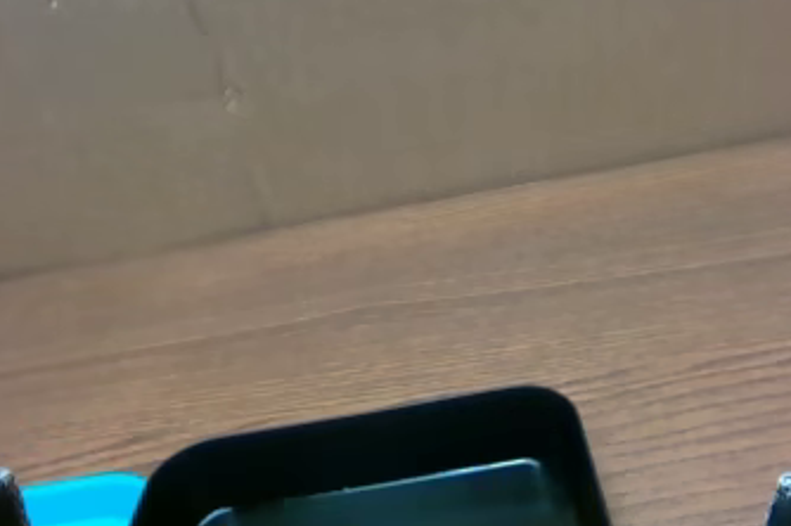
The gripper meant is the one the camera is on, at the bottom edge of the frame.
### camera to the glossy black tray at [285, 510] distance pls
35.2 cm

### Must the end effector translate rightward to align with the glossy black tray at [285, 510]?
no

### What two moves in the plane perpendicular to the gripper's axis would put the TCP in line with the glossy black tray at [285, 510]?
5.0 cm to the left and 19.1 cm down

